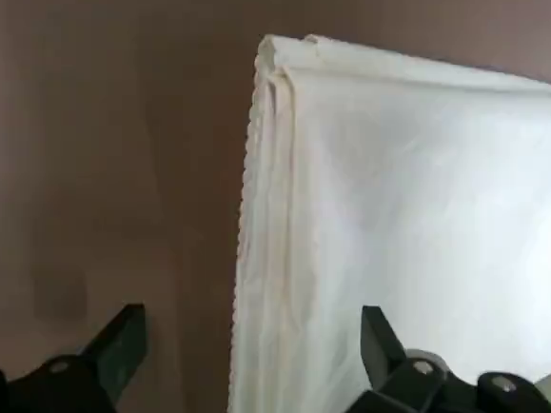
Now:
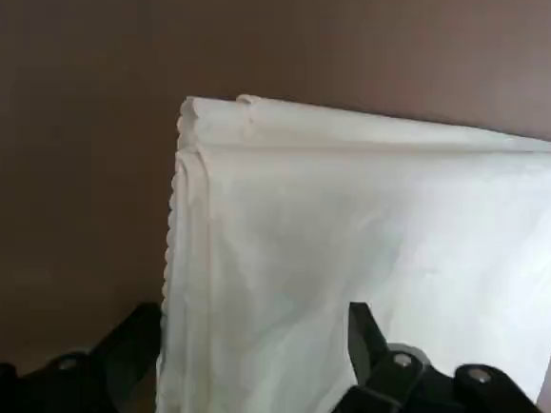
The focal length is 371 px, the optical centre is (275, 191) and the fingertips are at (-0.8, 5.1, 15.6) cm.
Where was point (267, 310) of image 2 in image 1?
[335, 231]
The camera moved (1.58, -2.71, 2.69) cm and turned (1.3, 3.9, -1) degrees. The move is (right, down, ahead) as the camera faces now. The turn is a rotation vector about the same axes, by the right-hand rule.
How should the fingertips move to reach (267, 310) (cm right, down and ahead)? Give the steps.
In image 1: (335, 231)
Lens distortion: small
Without the rotation = (335, 231) rotated by (-1.3, -3.9, 1) degrees = (309, 240)
Shift in y = 240 − 310 = -70 px
Pixels from centre = 240 − 191 = 49 px
Depth = (focal length × move down − pixels from centre × move ahead) / shift = (371 × (-2.71) − 49 × 2.69) / (-70) = (-1005.41 − 131.81) / (-70) = -1137.22 / (-70) = 16.2 cm
Right of the camera = (x − centre x) × depth / focal length = (267 − 275) × 16.2 / 371 = -0.3 cm
Down from the camera = (y − centre y) × depth / focal length = (310 − 191) × 16.2 / 371 = 5.2 cm
From the fingertips = (right, down, depth) − fingertips = (-0.3, 5.2, 16.2) − (-0.8, 5.1, 15.6) = (0.5, 0.1, 0.6) cm
Between the fingers? maybe
